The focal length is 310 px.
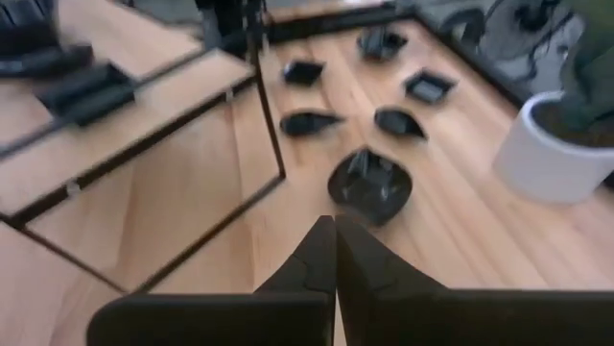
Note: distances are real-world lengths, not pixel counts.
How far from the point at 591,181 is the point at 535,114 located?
0.08 metres

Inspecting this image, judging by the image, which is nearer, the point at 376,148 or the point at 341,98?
the point at 376,148

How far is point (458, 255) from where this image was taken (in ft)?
0.97

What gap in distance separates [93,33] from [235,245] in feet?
0.93

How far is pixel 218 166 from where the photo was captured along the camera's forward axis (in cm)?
39.8

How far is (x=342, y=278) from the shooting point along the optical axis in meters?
0.09

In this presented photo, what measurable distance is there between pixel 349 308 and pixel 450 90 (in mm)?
467

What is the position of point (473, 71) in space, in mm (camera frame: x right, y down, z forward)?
(271, -166, 495)

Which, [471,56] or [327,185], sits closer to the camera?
[327,185]

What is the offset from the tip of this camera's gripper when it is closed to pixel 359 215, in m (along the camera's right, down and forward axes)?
(0.044, 0.021, 0.199)

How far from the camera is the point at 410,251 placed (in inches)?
11.89

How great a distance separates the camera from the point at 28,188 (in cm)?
19.2

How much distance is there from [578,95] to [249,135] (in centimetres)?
35.5

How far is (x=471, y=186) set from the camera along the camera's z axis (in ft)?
1.14

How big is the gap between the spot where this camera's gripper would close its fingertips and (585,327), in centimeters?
7.7

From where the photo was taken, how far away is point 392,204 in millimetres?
310

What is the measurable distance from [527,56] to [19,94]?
7.844 feet

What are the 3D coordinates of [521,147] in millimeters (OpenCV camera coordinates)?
(219, -28, 311)

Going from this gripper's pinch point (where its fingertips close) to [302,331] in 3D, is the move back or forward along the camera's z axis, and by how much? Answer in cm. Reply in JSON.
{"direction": "back", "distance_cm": 7.4}

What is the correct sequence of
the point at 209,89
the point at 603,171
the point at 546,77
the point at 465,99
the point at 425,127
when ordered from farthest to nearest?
1. the point at 546,77
2. the point at 465,99
3. the point at 425,127
4. the point at 603,171
5. the point at 209,89

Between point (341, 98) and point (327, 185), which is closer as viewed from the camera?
point (327, 185)

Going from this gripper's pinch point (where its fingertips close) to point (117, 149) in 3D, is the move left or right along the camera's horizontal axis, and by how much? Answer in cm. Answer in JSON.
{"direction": "left", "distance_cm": 13.8}

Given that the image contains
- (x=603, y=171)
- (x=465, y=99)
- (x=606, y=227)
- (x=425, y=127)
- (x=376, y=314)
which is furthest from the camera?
(x=465, y=99)

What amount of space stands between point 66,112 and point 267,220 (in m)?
0.20

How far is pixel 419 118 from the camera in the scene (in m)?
0.43

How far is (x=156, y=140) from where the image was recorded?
225 mm

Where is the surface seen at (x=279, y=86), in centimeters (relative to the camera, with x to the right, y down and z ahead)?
(-4.1, -14.7, 51.2)
